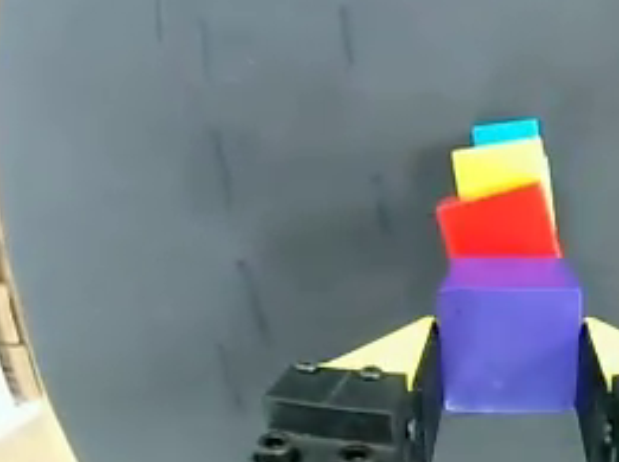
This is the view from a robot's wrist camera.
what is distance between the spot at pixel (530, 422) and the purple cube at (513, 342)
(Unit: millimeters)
Roughly 195 mm

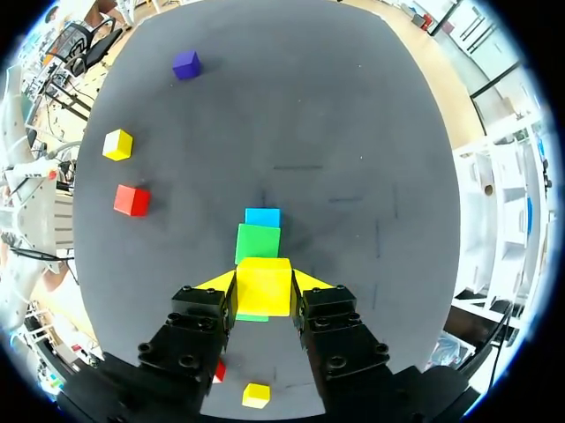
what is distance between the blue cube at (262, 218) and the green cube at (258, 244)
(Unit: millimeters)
Roughly 33 mm

